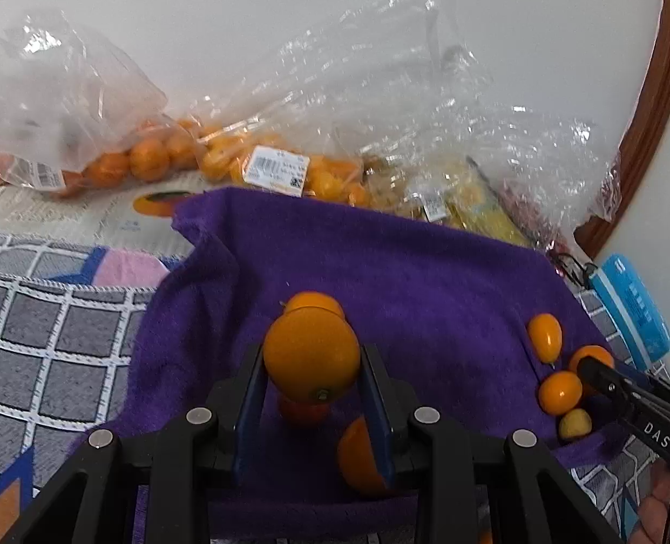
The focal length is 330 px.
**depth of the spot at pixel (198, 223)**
Roughly 0.157 m.

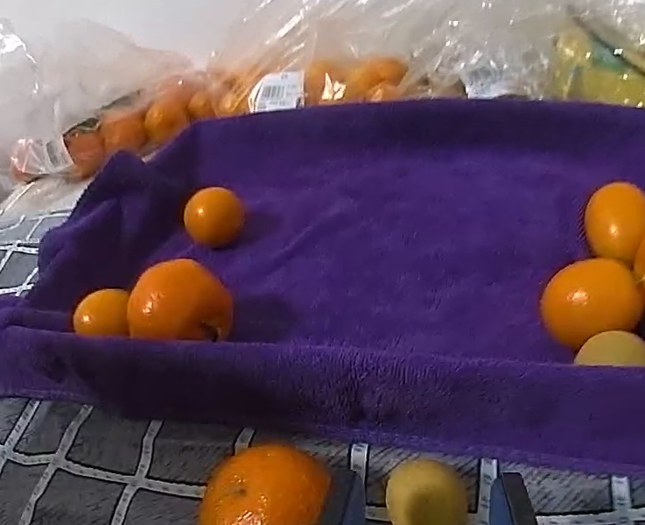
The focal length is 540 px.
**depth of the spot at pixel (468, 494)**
Roughly 0.147 m.

